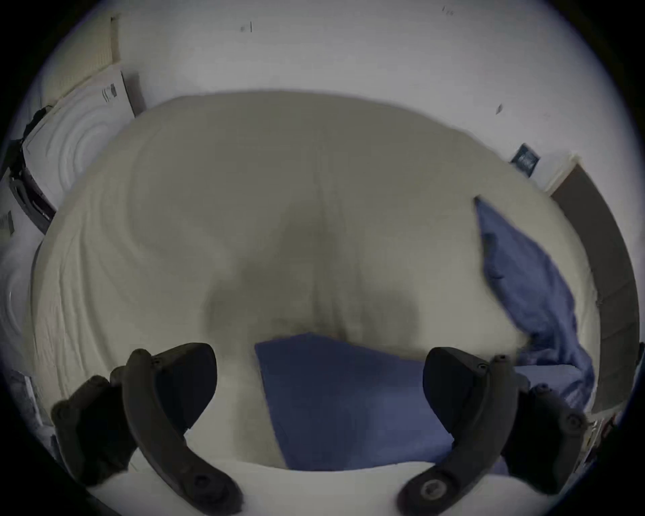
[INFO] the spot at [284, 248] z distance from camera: 158 mm
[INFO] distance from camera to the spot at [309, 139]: 264 mm
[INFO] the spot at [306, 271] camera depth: 149 mm
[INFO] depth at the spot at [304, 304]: 136 mm
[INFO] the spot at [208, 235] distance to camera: 157 mm
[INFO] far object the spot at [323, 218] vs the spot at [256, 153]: the spot at [256, 153]
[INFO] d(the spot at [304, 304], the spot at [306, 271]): 27 mm
